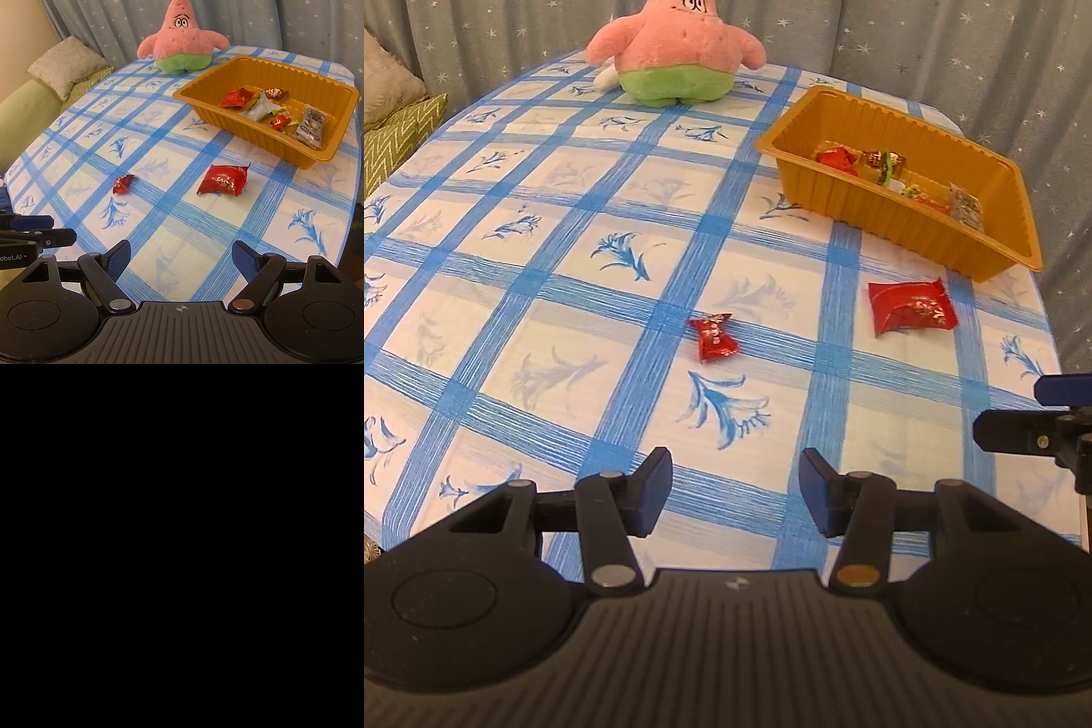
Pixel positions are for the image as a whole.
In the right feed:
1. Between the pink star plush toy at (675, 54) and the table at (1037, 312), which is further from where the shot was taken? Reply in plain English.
Checking the table at (1037, 312) against the pink star plush toy at (675, 54), the farther from the camera turns out to be the pink star plush toy.
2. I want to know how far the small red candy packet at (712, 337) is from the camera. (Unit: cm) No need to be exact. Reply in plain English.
Looking through the camera, the small red candy packet at (712, 337) is about 27 cm away.
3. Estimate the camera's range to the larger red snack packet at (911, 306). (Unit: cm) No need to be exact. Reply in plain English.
In this image, the depth of the larger red snack packet at (911, 306) is roughly 29 cm.
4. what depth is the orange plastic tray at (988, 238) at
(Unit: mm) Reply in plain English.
The estimated depth of the orange plastic tray at (988, 238) from the camera is 295 mm.
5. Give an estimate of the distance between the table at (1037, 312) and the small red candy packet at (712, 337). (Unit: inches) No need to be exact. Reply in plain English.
A straight line from the table at (1037, 312) to the small red candy packet at (712, 337) would be 13 in long.
